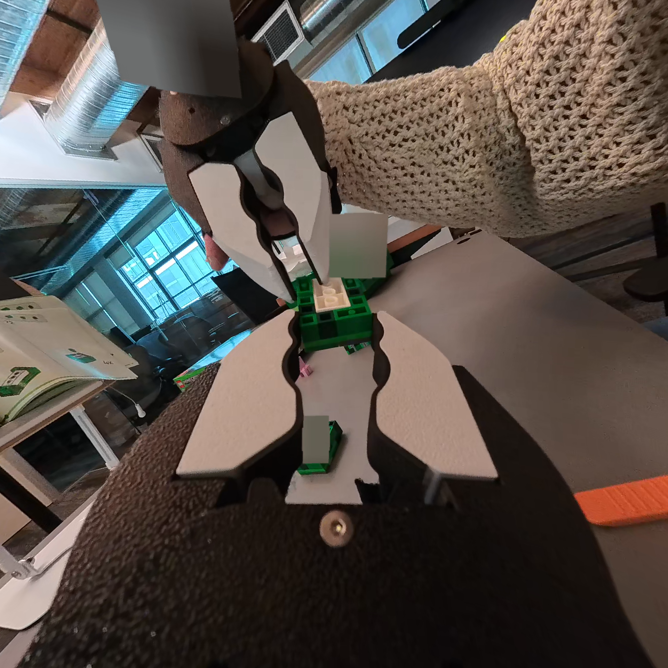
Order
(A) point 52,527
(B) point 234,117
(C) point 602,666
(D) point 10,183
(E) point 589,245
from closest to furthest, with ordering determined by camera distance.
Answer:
(C) point 602,666 < (B) point 234,117 < (A) point 52,527 < (E) point 589,245 < (D) point 10,183

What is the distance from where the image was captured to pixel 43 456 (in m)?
3.13

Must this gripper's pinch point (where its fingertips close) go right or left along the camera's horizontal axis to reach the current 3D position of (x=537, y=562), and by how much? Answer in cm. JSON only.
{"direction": "right", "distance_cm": 3.5}

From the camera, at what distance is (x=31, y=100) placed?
2.45 metres

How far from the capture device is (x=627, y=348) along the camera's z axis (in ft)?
0.69

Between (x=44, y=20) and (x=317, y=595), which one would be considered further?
(x=44, y=20)

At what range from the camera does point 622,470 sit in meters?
0.15

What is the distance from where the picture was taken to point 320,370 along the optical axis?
0.47 m

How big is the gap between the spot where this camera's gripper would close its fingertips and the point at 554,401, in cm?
17.8

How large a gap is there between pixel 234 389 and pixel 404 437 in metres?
0.05

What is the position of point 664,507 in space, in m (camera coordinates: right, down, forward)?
(0.143, 0.075, 0.122)

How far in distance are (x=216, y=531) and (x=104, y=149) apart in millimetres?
4150

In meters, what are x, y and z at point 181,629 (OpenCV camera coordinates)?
(-0.021, 0.041, 0.039)

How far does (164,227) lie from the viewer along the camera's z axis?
15.761 feet

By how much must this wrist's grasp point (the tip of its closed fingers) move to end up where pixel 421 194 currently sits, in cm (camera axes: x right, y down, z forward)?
(7.8, -11.6, 10.8)

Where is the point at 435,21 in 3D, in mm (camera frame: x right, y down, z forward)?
(739, -2281, 2043)

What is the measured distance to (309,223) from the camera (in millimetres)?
138

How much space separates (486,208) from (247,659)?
0.32 meters

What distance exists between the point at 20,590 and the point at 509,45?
71.6cm

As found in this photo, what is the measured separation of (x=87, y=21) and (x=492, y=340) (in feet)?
13.68

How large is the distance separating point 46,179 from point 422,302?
11.194 ft

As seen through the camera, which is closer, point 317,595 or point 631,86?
point 317,595

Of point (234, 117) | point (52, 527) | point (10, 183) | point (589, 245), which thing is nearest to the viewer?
point (234, 117)

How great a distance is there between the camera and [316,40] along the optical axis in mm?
2918

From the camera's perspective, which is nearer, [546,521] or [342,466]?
[546,521]

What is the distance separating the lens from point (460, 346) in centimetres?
32.4

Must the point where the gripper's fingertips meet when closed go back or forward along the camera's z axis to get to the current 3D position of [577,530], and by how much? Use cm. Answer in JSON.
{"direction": "back", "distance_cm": 9.1}
